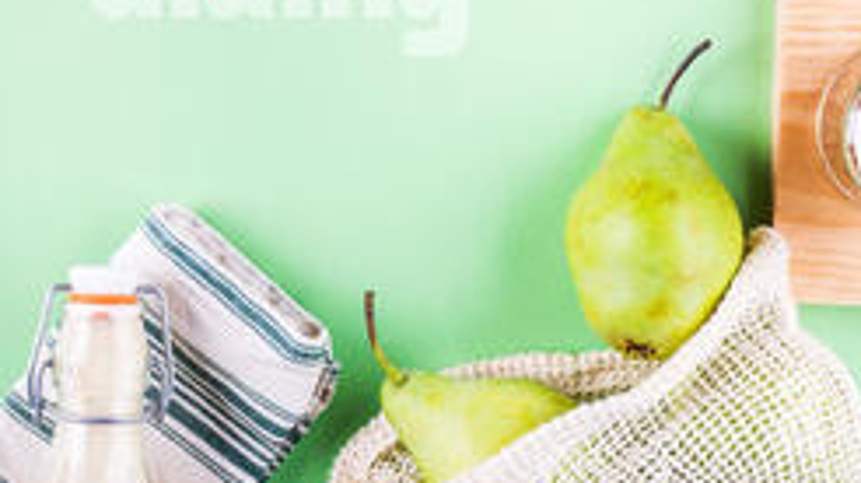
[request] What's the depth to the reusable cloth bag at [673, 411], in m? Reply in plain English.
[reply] The estimated depth of the reusable cloth bag at [673, 411] from the camera is 0.662 meters.
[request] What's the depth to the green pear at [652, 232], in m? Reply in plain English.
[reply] The estimated depth of the green pear at [652, 232] from the camera is 0.664 meters.
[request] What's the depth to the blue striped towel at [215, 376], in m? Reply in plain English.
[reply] The estimated depth of the blue striped towel at [215, 376] from the camera is 0.701 meters.
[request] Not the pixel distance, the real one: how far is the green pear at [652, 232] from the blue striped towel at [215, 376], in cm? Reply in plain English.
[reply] The blue striped towel at [215, 376] lies at a distance from the green pear at [652, 232] of about 16.8 centimeters.
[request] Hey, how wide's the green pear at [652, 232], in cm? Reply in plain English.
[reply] The green pear at [652, 232] is approximately 6.3 centimeters in width.
